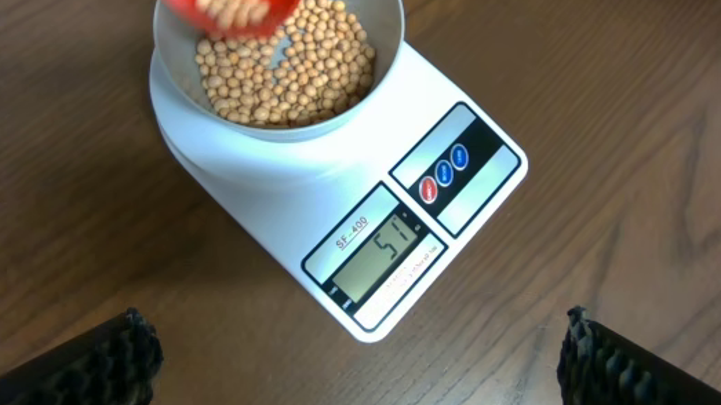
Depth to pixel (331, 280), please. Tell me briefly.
Looks like 24.8 cm.
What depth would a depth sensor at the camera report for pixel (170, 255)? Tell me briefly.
Roughly 26.4 cm from the viewpoint.
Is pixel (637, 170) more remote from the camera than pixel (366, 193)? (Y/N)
Y.
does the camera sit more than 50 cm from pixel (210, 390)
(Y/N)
N.
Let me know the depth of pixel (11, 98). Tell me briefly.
Close to 28.1 cm.
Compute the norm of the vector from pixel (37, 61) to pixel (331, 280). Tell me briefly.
roughly 24.0 cm
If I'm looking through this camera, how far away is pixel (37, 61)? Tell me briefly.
Estimated at 28.8 cm.
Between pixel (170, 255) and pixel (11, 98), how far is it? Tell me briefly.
Estimated: 14.7 cm.
